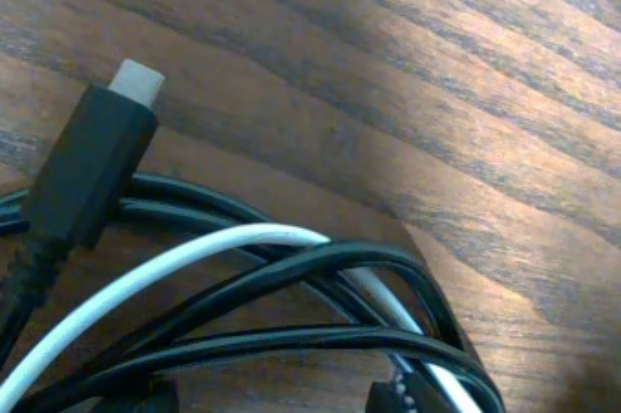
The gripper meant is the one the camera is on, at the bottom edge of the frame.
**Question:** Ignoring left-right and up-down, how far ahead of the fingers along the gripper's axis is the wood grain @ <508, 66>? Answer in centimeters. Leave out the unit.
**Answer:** 5.8

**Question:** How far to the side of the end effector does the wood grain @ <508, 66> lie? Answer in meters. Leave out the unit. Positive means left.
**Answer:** -0.052

